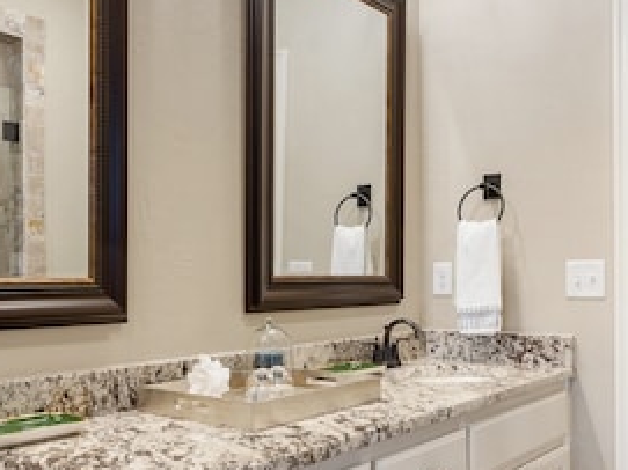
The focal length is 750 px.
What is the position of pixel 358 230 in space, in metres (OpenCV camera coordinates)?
(0.14, -0.01, 2.44)

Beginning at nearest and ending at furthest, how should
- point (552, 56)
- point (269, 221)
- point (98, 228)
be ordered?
point (98, 228) → point (269, 221) → point (552, 56)

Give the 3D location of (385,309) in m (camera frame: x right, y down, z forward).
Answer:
(0.24, 0.25, 2.56)

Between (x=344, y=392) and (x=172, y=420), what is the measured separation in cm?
38

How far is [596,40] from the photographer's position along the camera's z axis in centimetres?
238

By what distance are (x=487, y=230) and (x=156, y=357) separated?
3.94ft

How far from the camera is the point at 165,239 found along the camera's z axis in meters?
1.82

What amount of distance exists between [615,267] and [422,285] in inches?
26.8

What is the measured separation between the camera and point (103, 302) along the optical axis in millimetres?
1640

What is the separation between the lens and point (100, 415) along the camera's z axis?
63.4 inches

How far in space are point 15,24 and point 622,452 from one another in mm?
2051

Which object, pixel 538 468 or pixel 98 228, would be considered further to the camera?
pixel 538 468

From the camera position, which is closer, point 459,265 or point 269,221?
point 269,221

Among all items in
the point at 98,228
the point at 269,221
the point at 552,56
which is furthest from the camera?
the point at 552,56

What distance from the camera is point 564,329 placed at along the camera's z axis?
2.42 m

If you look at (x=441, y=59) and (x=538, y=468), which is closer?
(x=538, y=468)

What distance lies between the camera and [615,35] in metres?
2.34

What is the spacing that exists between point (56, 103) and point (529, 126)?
5.13 feet

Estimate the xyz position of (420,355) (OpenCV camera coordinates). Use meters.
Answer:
(0.38, 0.43, 2.66)

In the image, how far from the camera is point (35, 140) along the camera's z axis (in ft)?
5.11

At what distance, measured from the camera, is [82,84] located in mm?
1631

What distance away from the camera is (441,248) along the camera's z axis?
8.84 feet

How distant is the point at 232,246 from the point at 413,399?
2.03 ft
